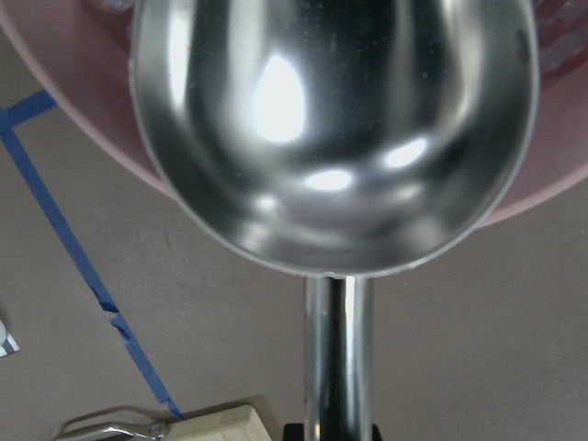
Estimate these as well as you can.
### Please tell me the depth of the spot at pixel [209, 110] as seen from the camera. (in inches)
4.5 in.

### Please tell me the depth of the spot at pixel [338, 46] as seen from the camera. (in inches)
4.6 in.

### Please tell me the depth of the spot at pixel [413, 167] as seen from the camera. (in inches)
4.8 in.

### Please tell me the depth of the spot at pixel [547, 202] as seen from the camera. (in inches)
8.2 in.

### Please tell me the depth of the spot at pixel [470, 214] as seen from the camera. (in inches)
4.5 in.

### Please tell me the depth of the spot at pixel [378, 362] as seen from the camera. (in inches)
9.9 in.

